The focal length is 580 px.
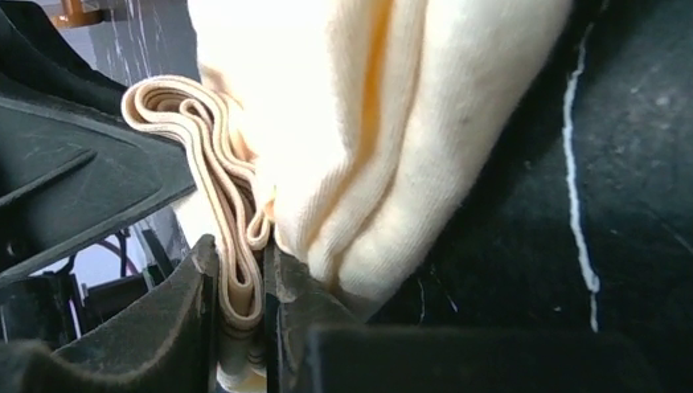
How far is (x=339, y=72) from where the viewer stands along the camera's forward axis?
0.094 meters

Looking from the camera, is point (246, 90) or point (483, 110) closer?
point (483, 110)

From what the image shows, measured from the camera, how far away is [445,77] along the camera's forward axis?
0.078 metres

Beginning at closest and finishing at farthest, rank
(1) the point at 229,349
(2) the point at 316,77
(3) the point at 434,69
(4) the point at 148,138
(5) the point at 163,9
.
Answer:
1. (3) the point at 434,69
2. (2) the point at 316,77
3. (1) the point at 229,349
4. (4) the point at 148,138
5. (5) the point at 163,9

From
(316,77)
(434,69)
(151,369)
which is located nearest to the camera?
(151,369)

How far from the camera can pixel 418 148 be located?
0.297 feet

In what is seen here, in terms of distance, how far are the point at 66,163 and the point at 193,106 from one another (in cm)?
4.4

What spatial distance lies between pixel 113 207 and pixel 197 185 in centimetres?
3.0

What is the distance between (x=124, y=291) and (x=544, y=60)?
1.446 ft

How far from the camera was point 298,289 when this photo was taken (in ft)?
0.339

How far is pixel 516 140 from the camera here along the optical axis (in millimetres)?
76

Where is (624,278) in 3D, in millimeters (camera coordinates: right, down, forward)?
(30, 9, 67)

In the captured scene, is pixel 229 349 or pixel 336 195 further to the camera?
pixel 229 349

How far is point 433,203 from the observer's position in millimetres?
93

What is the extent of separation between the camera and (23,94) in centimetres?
16.4

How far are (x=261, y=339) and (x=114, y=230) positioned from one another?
2.38 inches

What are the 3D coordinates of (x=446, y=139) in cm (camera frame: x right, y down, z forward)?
(1.4, -0.8, 8.4)

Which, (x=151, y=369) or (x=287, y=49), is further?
(x=287, y=49)

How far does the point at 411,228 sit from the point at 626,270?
3.8 cm

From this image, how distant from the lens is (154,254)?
1.663 ft

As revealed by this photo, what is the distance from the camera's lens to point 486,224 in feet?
0.281

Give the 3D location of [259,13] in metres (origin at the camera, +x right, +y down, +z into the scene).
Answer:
(-0.018, -0.038, 0.116)

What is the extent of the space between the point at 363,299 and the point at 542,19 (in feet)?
0.225
